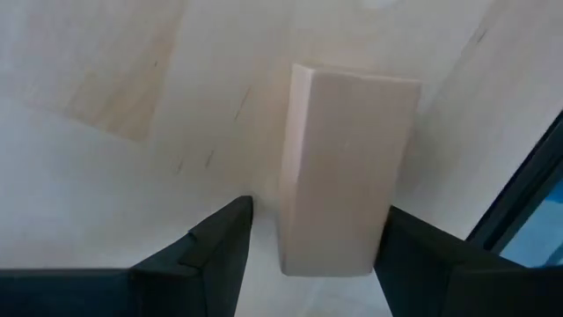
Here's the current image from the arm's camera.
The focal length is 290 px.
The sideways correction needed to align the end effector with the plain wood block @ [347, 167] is 0.007 m to the right.
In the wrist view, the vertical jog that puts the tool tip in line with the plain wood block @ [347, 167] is 0.027 m up.
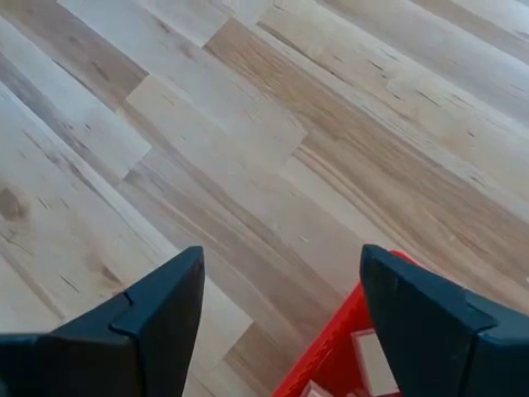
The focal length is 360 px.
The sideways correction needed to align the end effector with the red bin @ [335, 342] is 0.034 m to the right.
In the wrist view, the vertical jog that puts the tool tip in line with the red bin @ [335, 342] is 0.085 m down.
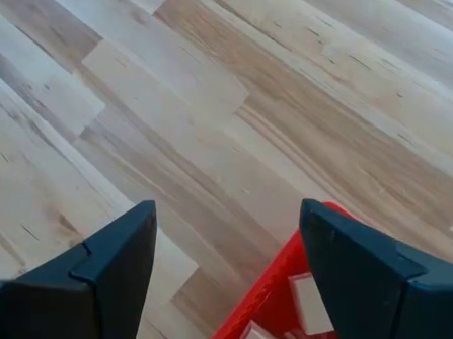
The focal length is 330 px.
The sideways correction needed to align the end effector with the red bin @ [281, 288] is 0.038 m to the right.
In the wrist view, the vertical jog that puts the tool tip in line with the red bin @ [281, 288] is 0.091 m down.
